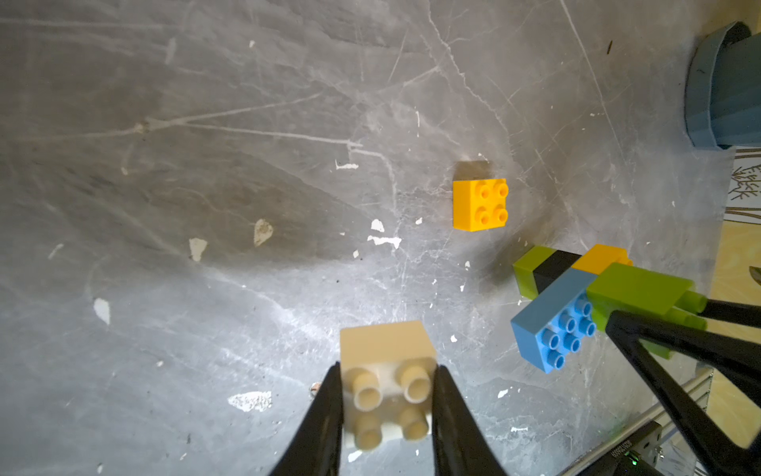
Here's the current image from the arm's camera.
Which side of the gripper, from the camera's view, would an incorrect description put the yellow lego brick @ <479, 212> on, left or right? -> left
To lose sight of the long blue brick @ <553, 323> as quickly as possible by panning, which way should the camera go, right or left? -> left
